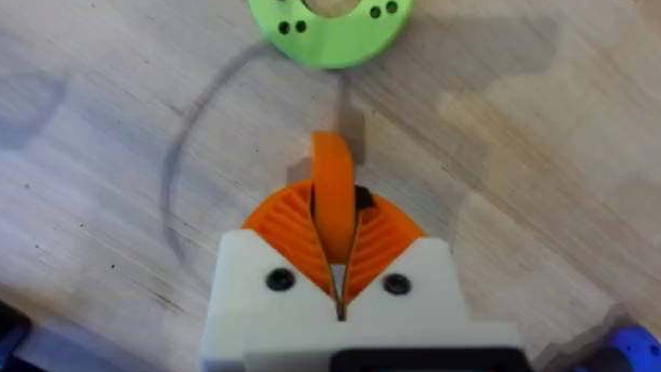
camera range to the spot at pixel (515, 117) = 24.0 centimeters.
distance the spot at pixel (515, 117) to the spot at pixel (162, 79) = 21.4 centimeters.
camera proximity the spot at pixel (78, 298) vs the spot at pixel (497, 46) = The spot at pixel (497, 46).
